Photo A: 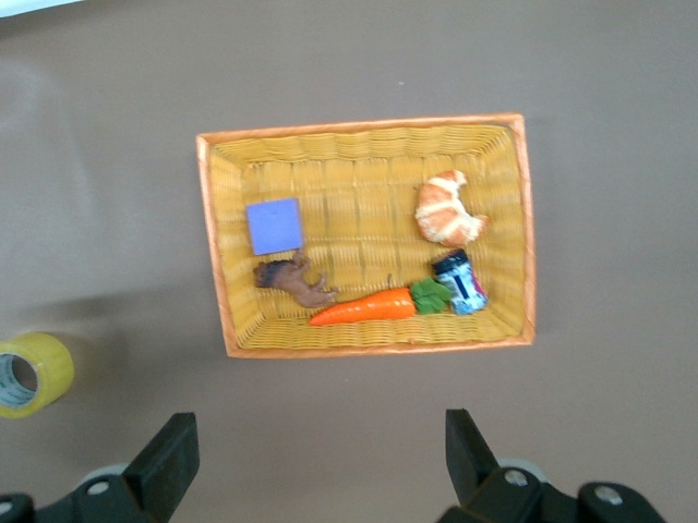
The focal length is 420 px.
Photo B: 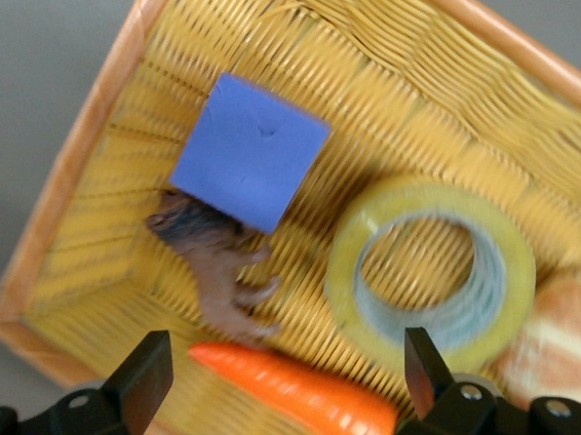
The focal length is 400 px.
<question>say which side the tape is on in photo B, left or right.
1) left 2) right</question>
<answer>2</answer>
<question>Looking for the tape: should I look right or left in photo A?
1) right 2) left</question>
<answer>2</answer>
